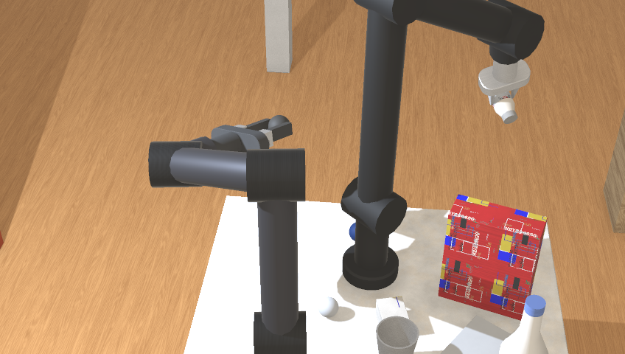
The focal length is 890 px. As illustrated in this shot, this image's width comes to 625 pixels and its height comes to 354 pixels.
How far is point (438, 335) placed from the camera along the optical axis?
5.533ft

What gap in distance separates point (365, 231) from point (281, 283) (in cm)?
35.0

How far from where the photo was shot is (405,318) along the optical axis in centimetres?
160.6

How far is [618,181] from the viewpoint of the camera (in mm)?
2899

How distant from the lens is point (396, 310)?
168.3 centimetres

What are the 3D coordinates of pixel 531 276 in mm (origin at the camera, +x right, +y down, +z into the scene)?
(402, 183, 1641)

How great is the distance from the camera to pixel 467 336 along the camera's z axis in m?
1.65

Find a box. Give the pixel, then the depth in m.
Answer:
(490,256), 1.652 m

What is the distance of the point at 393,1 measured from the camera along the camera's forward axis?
54.29 inches

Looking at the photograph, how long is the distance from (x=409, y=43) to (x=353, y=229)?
84.82 inches

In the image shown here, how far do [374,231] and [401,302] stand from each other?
14.9 cm

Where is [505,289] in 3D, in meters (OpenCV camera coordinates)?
(0.364, 0.212, 1.684)

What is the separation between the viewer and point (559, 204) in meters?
3.04

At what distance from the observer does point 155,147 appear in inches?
59.83

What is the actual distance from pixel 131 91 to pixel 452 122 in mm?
1280

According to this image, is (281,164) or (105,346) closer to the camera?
(281,164)

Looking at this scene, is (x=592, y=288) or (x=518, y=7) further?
(x=592, y=288)

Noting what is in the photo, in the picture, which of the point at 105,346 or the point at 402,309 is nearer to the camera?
the point at 402,309
